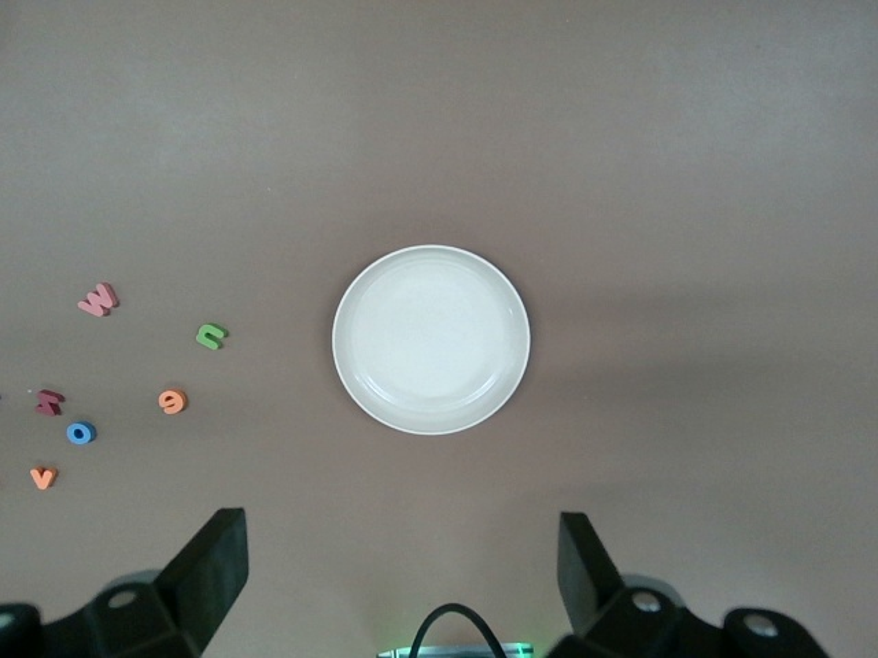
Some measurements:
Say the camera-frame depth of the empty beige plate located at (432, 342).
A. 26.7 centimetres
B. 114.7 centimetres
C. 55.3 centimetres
C
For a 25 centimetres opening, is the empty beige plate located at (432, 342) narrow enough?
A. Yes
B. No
A
